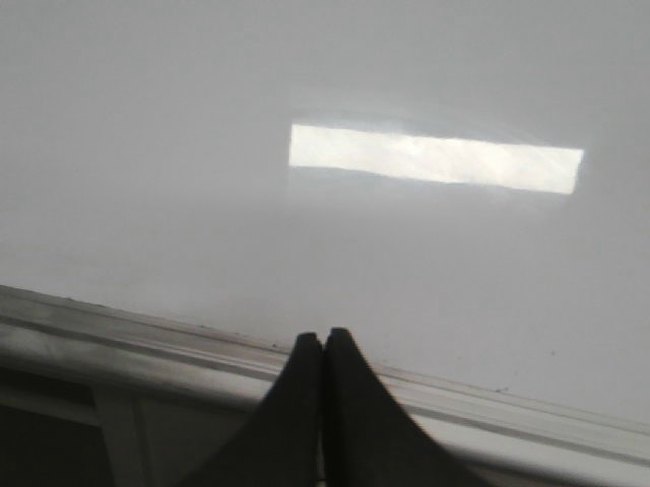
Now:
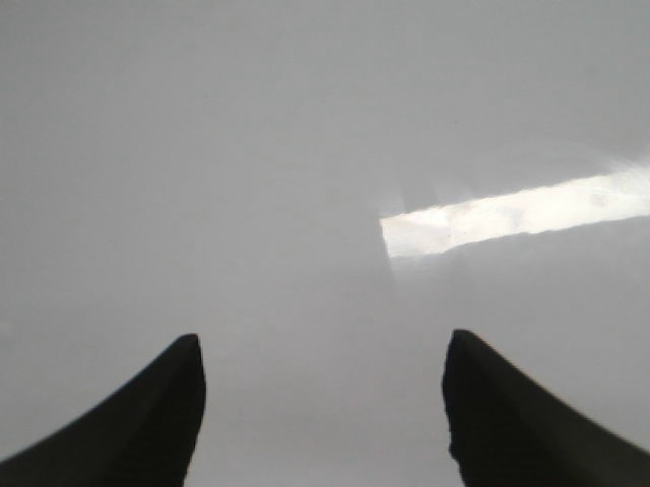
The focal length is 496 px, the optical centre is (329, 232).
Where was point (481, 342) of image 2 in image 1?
on the gripper
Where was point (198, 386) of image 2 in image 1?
on the gripper
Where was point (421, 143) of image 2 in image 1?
out of view
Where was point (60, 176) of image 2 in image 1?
out of view
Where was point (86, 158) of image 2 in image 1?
out of view
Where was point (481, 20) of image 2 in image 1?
out of view
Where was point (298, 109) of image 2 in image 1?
out of view
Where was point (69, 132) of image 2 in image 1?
out of view
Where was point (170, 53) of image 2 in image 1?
out of view
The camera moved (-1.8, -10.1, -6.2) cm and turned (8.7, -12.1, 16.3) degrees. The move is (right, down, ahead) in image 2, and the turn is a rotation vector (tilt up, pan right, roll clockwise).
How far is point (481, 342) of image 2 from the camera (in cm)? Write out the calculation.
Match in image 1: it moves with the camera, so can't triangulate
Depth ≈ 10.3 cm
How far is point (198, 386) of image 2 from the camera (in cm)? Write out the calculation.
Match in image 1: it moves with the camera, so can't triangulate
Depth ≈ 10.7 cm
